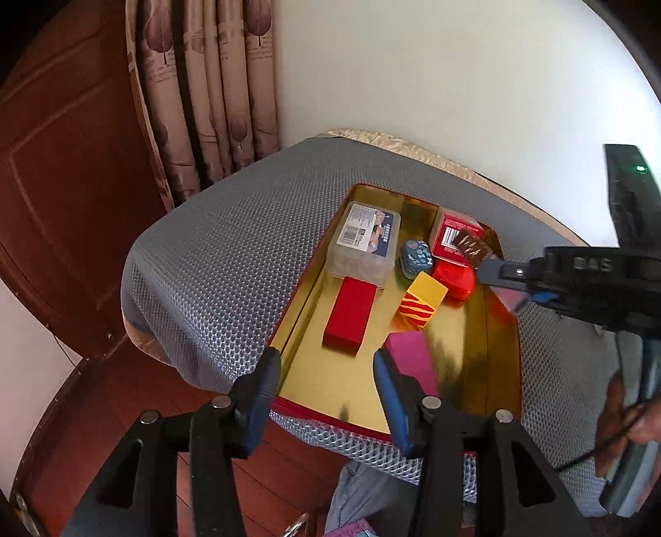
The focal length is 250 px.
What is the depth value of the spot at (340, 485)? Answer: 23.2 centimetres
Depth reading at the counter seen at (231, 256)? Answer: 25.8 centimetres
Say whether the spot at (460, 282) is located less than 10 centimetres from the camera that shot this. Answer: no
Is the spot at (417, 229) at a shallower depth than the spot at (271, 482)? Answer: yes
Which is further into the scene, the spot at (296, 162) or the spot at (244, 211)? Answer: the spot at (296, 162)
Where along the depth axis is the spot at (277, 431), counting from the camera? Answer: 63.1 centimetres
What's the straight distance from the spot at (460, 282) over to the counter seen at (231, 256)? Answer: 23.9 centimetres
